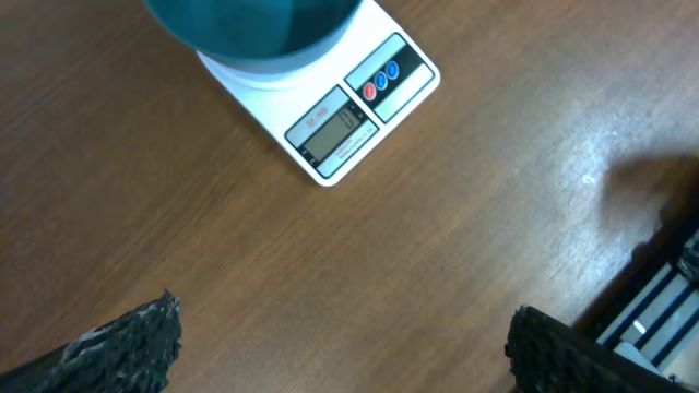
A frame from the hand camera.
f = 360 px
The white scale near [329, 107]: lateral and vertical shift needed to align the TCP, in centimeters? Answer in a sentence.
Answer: I'd say 1.9 cm left and 0.5 cm up.
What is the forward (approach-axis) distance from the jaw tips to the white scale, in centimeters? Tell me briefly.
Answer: Looks like 24.7 cm.
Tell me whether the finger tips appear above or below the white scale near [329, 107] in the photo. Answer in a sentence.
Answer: In the photo, the finger tips are below the white scale near [329, 107].
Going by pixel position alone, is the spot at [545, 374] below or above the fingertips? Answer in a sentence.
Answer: In the photo, the spot at [545, 374] is below the fingertips.
